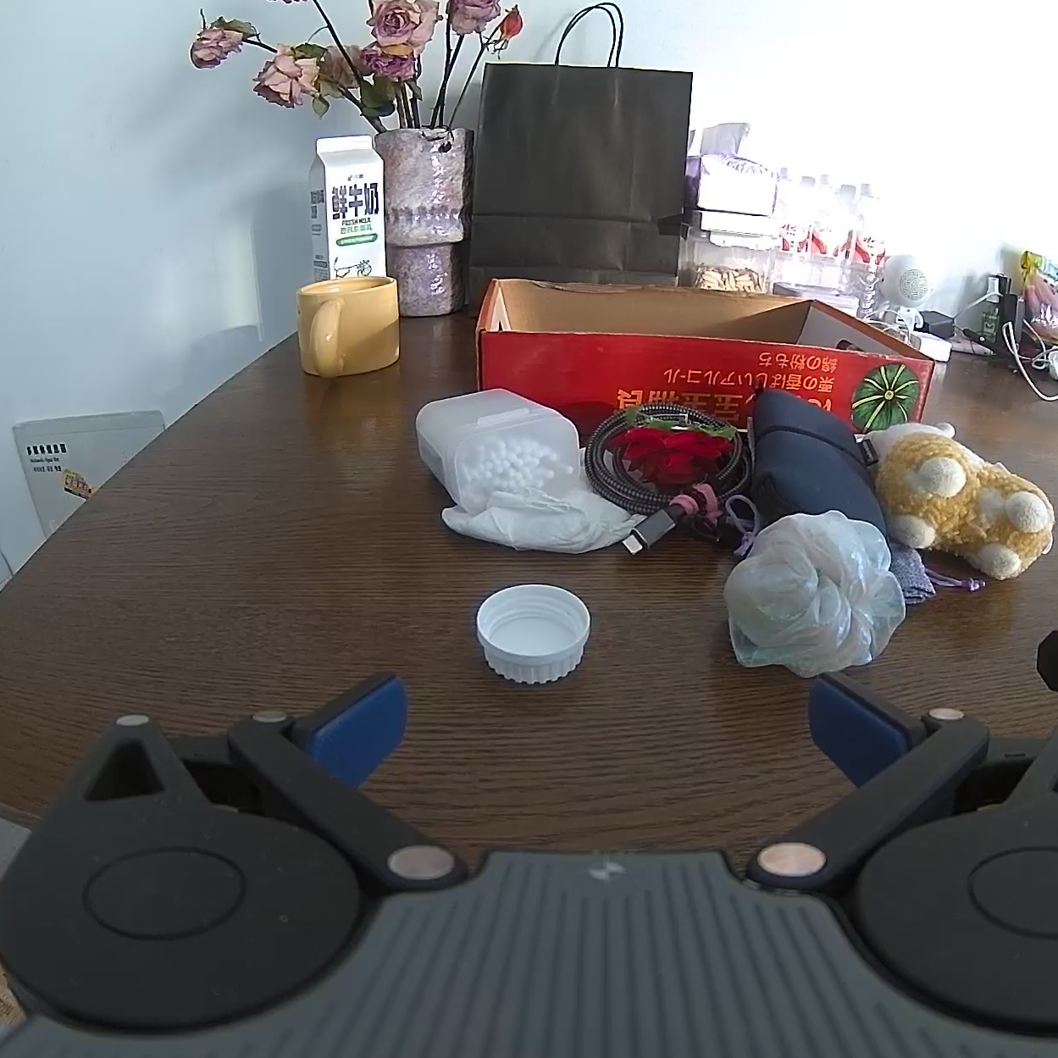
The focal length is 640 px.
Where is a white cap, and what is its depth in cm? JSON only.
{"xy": [534, 633], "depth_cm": 22.7}
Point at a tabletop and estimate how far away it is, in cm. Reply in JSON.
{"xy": [190, 567], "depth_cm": 26.3}
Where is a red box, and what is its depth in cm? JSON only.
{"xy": [698, 373], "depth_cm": 40.3}
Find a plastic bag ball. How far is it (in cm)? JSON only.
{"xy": [812, 601], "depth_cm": 21.1}
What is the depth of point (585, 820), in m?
0.174
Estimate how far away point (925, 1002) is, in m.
0.037
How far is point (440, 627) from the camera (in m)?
0.246
